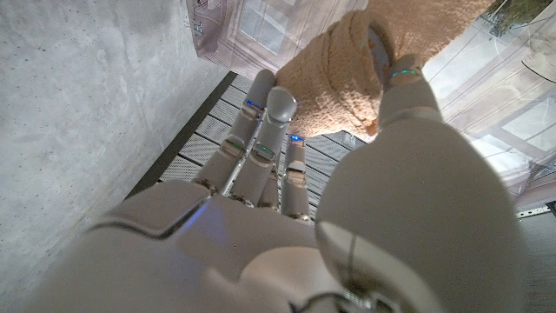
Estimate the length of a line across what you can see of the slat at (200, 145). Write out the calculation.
Real size: about 16.8 cm
Opposite edges: (193, 160), (204, 138)
Apparent size = sqrt((204 - 193)^2 + (160 - 138)^2) = 25 px
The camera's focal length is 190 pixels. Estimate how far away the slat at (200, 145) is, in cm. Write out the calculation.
Distance from the camera = focal length * real size / apparent size = 190 * 16.8 / 25 = 127.7 cm
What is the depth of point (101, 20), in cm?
56.0
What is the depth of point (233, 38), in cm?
72.7
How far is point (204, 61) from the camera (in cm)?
126.0
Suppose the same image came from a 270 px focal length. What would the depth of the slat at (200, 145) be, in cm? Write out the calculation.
Distance from the camera = focal length * real size / apparent size = 270 * 16.8 / 25 = 181.4 cm
